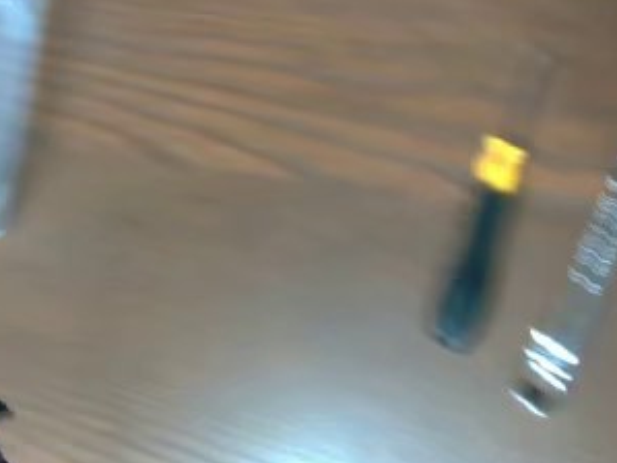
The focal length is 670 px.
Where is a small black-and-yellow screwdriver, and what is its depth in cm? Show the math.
Location: (504, 153)
Edge pixels: (450, 349), (533, 50)
Size in the image = √((533 - 450)² + (349 - 50)²) = 310 px
Actual size ≈ 14.9 cm
Distance = focal length · actual size / size in the image = 670 · 14.9 / 310 = 32.2 cm
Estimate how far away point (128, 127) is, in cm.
38.8
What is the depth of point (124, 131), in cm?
38.8
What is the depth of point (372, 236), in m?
0.338
